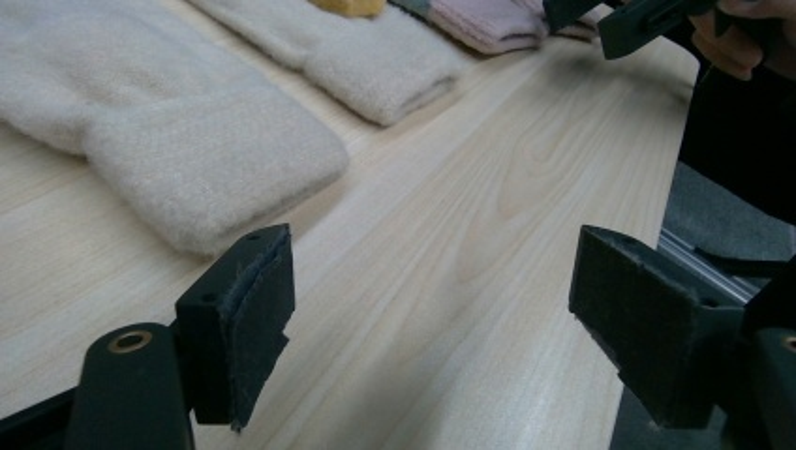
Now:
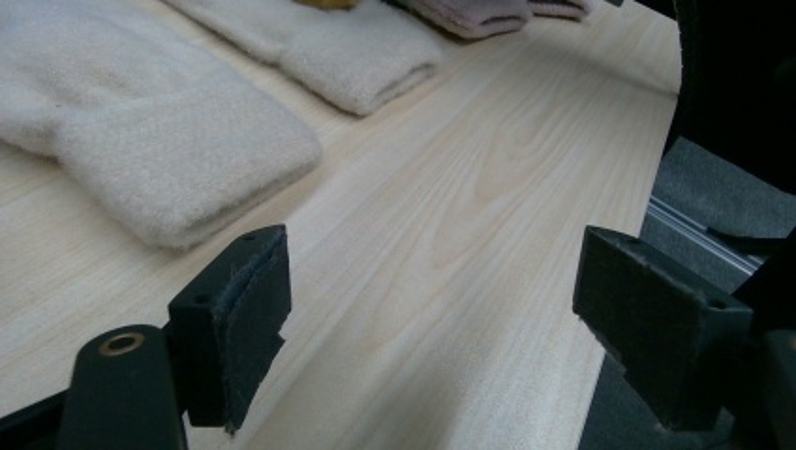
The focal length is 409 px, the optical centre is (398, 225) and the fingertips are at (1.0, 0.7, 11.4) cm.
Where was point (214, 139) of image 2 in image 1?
[245, 144]
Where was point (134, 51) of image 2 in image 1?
[164, 51]
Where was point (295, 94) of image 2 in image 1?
[319, 101]
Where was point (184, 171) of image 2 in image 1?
[217, 176]
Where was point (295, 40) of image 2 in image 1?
[321, 47]
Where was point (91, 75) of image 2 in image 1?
[122, 74]
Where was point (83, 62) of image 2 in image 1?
[114, 60]
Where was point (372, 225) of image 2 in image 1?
[397, 238]
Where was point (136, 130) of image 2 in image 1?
[167, 132]
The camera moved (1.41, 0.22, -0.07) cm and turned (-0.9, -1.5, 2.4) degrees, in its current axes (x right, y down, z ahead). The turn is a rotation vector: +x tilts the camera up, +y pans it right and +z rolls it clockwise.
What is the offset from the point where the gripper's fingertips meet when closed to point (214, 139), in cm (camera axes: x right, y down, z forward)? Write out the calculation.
Match in image 1: (245, 144)
Lens distortion: small
Corrected for the turn = (245, 144) rotated by (0.9, 1.5, -2.4) degrees = (253, 144)
Shift in x = 253 − 214 = 39 px
Pixels from centre = 253 − 398 = -145 px
Depth = (focal length × move right − pixels from centre × move ahead) ÷ shift = (409 × 1.41 − (-145) × (-0.07)) ÷ 39 = (576.69 − 10.15) ÷ 39 = 566.54 ÷ 39 = 14.5 cm
Right of the camera = (x − centre x) × depth ÷ focal length = (214 − 398) × 14.5 ÷ 409 = -6.5 cm
Down from the camera = (y − centre y) × depth ÷ focal length = (139 − 225) × 14.5 ÷ 409 = -3.0 cm
Offset = (right, down, depth) − fingertips = (-6.5, -3.0, 14.5) − (1.0, 0.7, 11.4) = (-7.5, -3.7, 3.1) cm
Would the fingertips close on that exact spot? no
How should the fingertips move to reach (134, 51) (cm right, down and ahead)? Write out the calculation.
Match in image 1: (164, 51)
Lens distortion: small
Corrected for the turn = (164, 51) rotated by (0.9, 1.5, -2.4) degrees = (169, 56)
Shift in x = 169 − 134 = 35 px
Pixels from centre = 169 − 398 = -229 px
Depth = (focal length × move right − pixels from centre × move ahead) ÷ shift = (409 × 1.41 − (-229) × (-0.07)) ÷ 35 = (576.69 − 16.03) ÷ 35 = 560.66 ÷ 35 = 16.0 cm
Right of the camera ≈ -10.5 cm
Down from the camera ≈ -6.9 cm
Offset = (right, down, depth) − fingertips = (-10.5, -6.9, 16.0) − (1.0, 0.7, 11.4) = (-11.5, -7.6, 4.6) cm
Would the fingertips close on that exact spot? no
